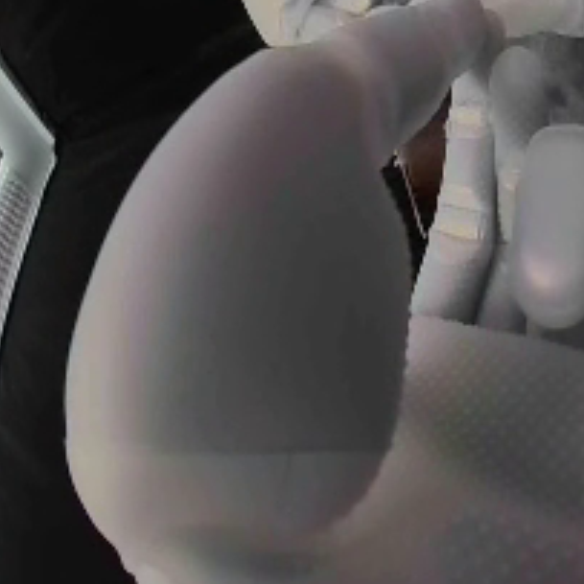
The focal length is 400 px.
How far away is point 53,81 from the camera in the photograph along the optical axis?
1.363 m

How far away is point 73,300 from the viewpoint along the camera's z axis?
1.146m

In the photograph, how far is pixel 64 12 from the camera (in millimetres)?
1114

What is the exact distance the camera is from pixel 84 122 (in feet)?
4.896

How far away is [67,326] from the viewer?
1116mm

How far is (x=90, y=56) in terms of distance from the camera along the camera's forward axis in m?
1.234
